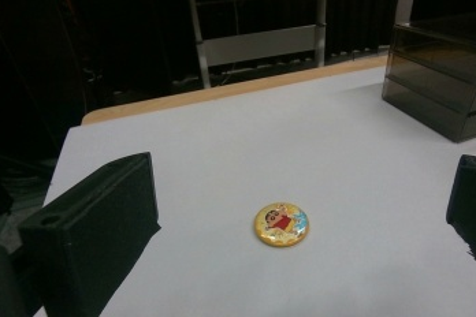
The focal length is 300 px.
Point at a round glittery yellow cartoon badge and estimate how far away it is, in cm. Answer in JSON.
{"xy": [281, 224], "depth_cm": 23.8}
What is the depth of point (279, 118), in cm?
39.6
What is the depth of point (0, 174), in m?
1.336
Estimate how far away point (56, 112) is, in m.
1.348
